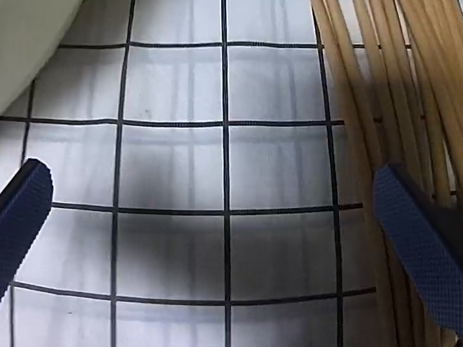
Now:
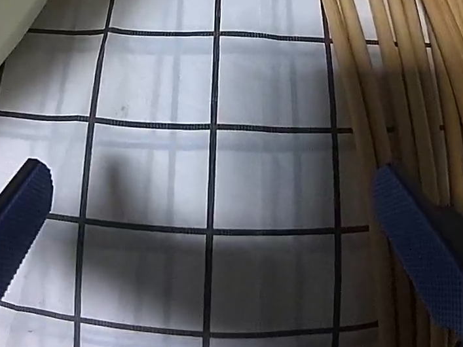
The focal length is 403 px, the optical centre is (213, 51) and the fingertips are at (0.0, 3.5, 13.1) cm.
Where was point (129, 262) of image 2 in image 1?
[157, 244]
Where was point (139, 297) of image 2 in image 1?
[167, 274]
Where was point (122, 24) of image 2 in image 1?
[141, 38]
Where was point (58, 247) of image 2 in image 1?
[94, 235]
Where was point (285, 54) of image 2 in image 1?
[283, 59]
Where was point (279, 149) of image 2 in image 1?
[283, 141]
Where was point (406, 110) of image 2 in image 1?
[390, 104]
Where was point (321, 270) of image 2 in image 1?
[324, 243]
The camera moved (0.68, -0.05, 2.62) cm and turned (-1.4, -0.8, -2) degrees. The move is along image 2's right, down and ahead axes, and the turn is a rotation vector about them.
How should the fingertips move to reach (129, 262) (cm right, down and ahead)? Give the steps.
In image 1: (157, 244)
Lens distortion: too large to triangulate
Estimated depth ~ 12.7 cm
Right of the camera ~ -3.0 cm
Down from the camera ~ 7.5 cm
Offset = (right, down, depth) - fingertips = (-3.0, 7.5, 12.7) - (0.0, 3.5, 13.1) = (-3.0, 4.0, -0.4) cm
Between the fingers? no
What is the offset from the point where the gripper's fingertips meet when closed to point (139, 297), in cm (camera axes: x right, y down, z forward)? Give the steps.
In image 1: (167, 274)
Lens distortion: too large to triangulate
Estimated depth ~ 12.2 cm
Right of the camera ~ -2.6 cm
Down from the camera ~ 8.7 cm
Offset = (right, down, depth) - fingertips = (-2.6, 8.7, 12.2) - (0.0, 3.5, 13.1) = (-2.6, 5.2, -0.9) cm
Between the fingers? no
